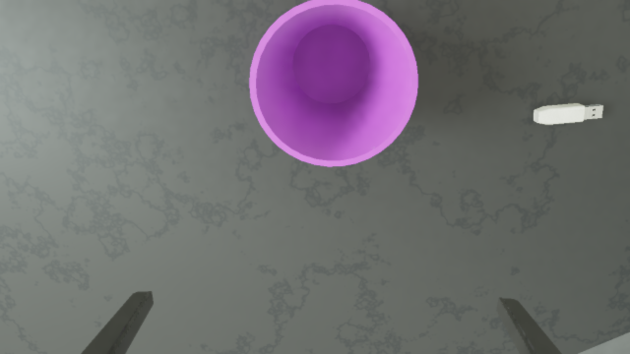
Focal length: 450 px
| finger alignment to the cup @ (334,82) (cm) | right: 0.5, then up: 2.3 |
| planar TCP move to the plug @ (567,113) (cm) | right: 15.4, then up: 0.5 |
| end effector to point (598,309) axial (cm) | 19.5 |
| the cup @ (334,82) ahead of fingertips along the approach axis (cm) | 19.2 |
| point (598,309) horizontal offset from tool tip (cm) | right: 21.6 |
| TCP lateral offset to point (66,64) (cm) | left: 16.9 |
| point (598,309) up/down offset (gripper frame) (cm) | down: 15.4 |
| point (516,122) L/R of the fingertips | right |
